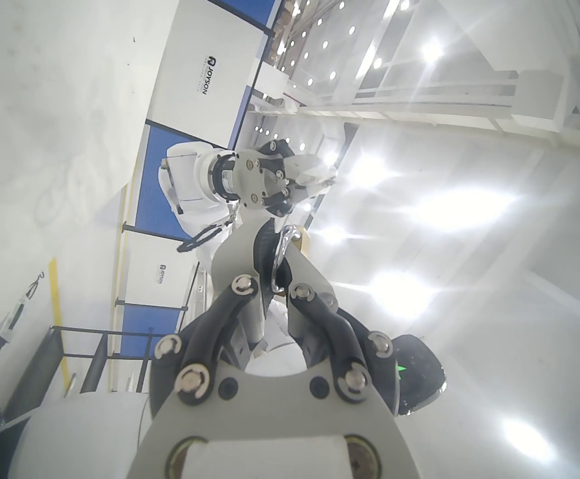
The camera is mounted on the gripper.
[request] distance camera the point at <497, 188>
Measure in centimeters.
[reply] 311.4 cm or so.
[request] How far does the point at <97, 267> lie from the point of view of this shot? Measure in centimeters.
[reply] Somewhere near 244.7 cm.
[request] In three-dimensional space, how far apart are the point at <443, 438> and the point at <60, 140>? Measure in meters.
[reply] Best guess: 4.827 m.
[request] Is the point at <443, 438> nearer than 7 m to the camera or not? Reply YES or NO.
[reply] YES.
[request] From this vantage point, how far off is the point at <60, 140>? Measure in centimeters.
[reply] Approximately 21.9 cm.
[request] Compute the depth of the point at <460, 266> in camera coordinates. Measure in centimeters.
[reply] 339.3 cm or so.
